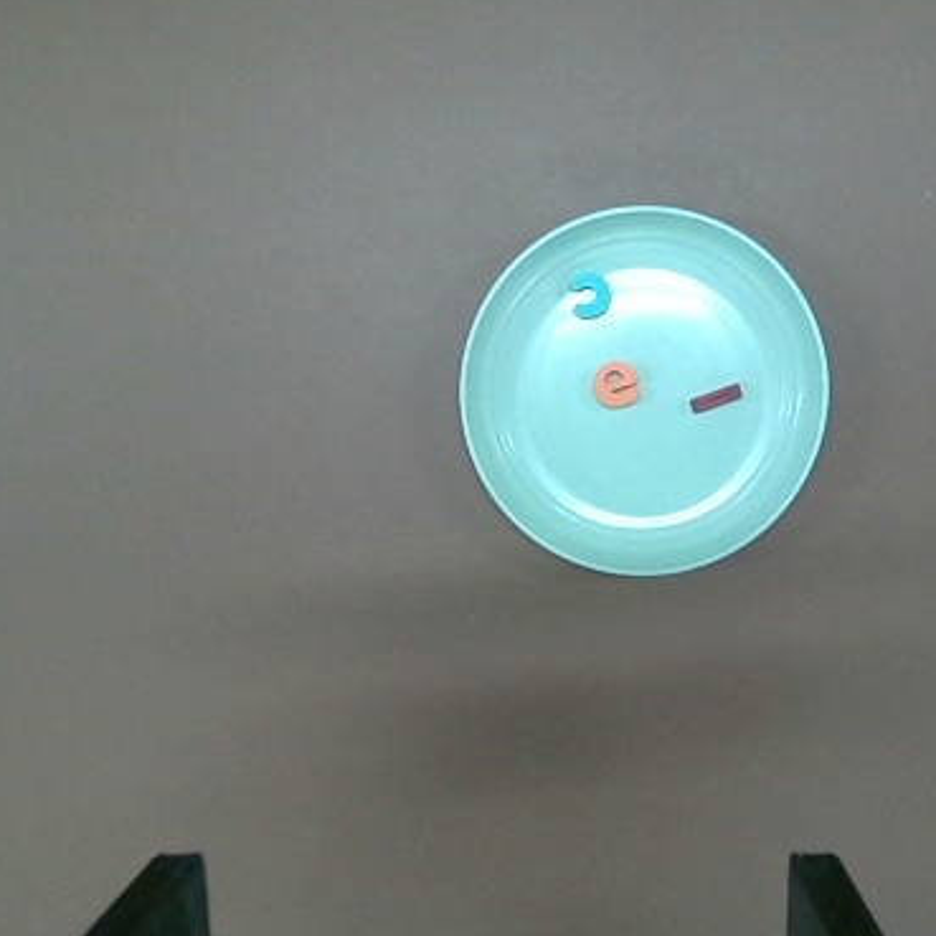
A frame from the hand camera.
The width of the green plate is 19.7 centimeters.
